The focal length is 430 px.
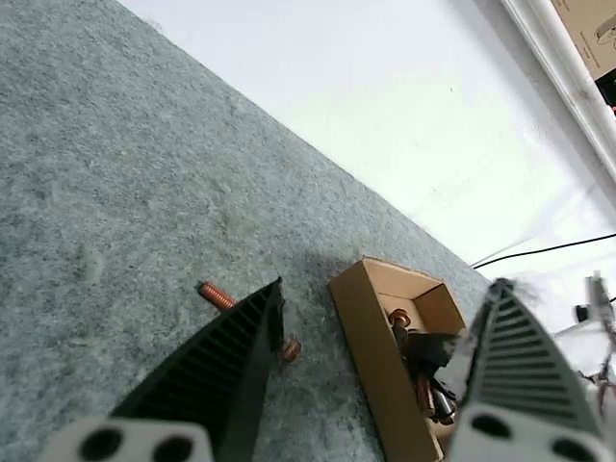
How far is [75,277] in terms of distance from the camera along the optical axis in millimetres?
209

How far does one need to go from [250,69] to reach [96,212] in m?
0.255

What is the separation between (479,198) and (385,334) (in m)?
0.368

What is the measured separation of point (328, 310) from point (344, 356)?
0.125ft

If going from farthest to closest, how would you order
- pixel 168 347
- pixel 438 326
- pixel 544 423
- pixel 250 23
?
pixel 438 326, pixel 250 23, pixel 168 347, pixel 544 423

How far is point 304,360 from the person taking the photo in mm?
293

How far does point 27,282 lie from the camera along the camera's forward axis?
192 millimetres

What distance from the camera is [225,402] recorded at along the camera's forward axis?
8.7 cm

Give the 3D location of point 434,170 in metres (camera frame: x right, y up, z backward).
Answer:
(0.165, 0.078, -0.562)

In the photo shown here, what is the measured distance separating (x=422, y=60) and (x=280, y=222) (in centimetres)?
23.5

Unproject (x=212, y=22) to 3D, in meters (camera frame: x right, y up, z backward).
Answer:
(-0.087, 0.192, -0.400)

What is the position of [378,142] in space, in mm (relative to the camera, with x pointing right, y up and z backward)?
(86, 106, -520)

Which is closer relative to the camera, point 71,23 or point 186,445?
point 186,445

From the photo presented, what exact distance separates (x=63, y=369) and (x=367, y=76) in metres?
0.387

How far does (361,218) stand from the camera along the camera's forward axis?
1.630 feet

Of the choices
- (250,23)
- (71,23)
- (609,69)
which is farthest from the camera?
(609,69)

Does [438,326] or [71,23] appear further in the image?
[438,326]

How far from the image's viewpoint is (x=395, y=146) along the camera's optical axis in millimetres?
526

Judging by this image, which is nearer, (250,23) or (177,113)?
(177,113)

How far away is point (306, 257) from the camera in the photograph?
36.7 centimetres

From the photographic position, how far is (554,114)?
0.517 meters

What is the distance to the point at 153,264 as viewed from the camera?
9.72 inches

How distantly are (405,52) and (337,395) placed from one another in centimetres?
33.6
